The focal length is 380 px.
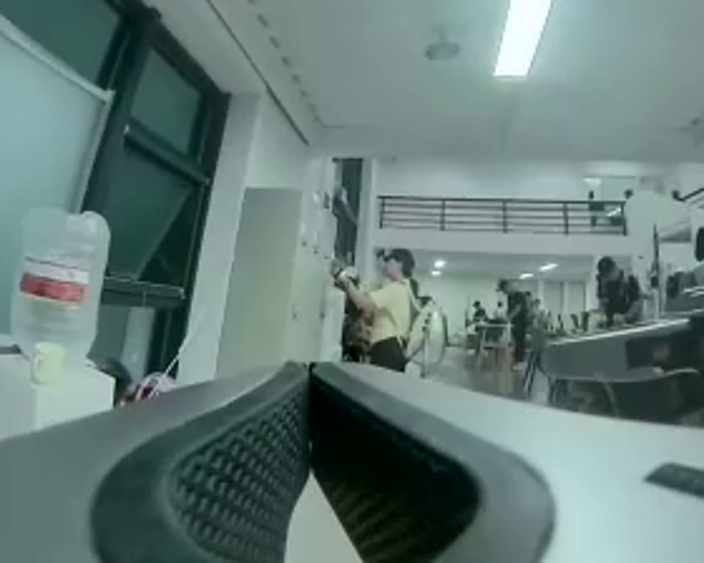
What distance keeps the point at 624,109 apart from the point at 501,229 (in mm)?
2394

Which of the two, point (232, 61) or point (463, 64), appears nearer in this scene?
point (232, 61)

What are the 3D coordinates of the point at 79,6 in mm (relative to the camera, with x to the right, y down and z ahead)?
(-1280, -1248, 1202)

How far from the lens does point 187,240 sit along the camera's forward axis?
229.3 cm

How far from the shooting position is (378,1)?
1803 mm

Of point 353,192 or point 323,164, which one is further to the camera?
point 353,192

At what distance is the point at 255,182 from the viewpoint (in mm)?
2498

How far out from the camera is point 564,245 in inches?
190.34

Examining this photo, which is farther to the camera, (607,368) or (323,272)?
(323,272)

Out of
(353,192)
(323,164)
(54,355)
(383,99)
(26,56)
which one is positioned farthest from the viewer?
(353,192)

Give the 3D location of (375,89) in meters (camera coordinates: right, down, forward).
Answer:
(0.221, -1.503, 2.764)

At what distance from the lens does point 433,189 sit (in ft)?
17.005

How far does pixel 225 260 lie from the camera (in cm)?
229.5

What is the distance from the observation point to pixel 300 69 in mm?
2535

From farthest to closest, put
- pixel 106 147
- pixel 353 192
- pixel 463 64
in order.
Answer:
1. pixel 353 192
2. pixel 463 64
3. pixel 106 147

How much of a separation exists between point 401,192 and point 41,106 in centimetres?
455.6

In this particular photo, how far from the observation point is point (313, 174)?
3.789 meters

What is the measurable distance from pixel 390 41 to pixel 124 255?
2.165 meters

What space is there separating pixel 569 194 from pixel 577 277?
1.123 meters

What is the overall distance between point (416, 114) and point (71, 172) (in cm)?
270.3

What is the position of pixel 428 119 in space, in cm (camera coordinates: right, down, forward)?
(71.2, -140.8, 317.0)

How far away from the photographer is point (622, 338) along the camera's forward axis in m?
0.229

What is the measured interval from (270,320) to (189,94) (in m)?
1.609
